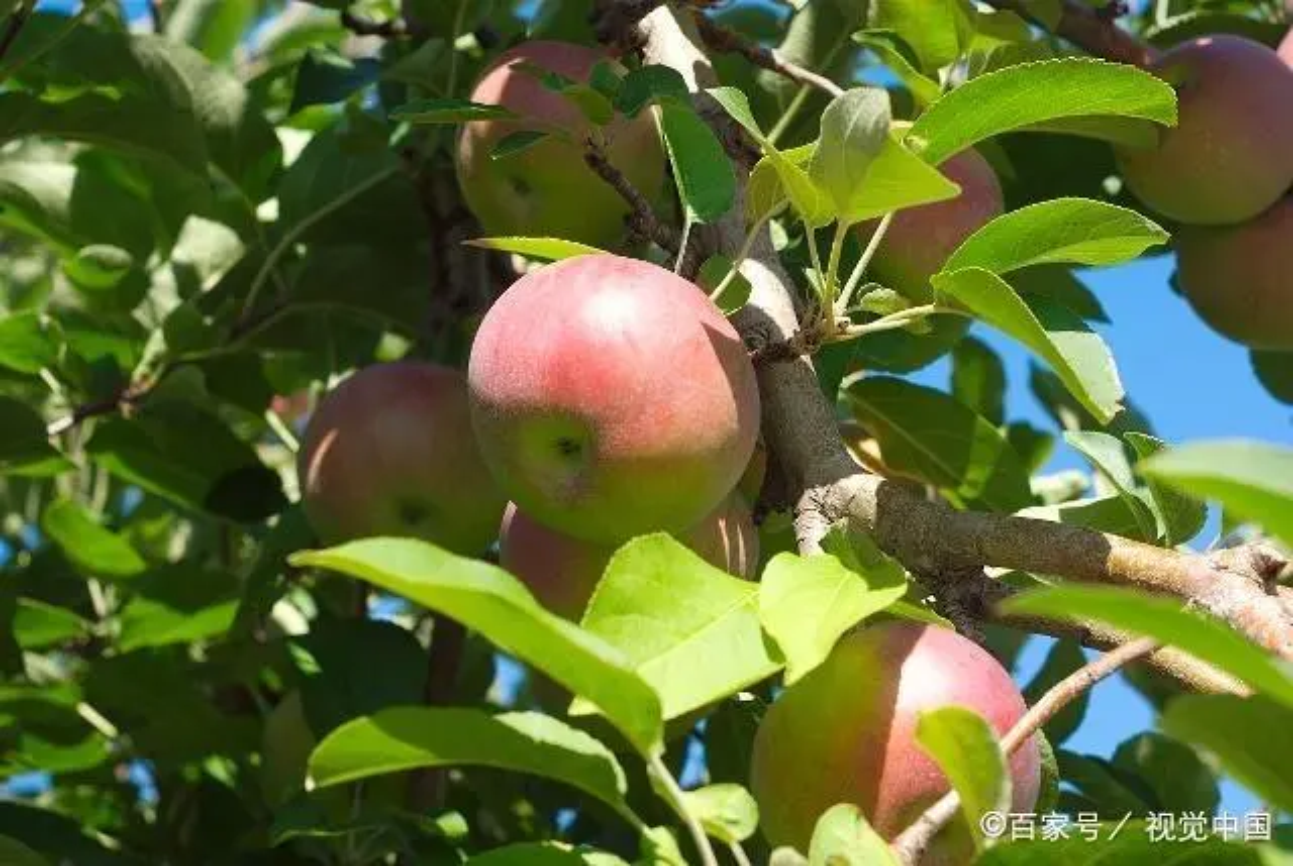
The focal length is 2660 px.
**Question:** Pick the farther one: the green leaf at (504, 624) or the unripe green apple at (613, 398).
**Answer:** The unripe green apple

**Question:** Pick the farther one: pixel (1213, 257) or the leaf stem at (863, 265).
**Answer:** Pixel (1213, 257)

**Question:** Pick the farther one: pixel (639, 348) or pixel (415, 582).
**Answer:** Pixel (639, 348)

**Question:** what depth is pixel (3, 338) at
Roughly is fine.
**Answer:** 38 inches

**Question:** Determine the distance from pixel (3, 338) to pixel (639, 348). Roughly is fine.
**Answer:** 15 inches

